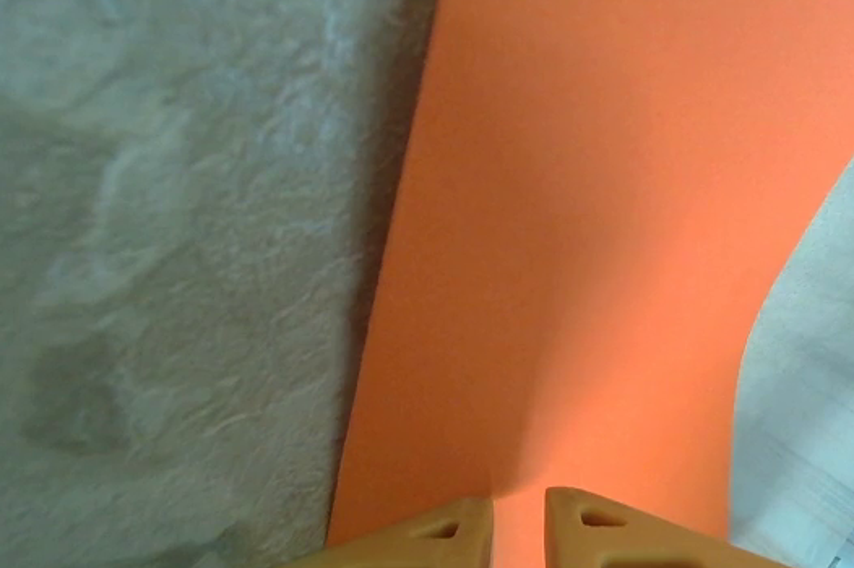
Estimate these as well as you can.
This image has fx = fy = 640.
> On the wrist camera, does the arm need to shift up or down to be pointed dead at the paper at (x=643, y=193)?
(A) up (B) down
A
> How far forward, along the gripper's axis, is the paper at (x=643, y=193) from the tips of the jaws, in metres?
0.010m.
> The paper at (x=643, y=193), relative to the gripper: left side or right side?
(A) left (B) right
B
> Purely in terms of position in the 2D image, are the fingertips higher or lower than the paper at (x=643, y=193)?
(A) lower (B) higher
A
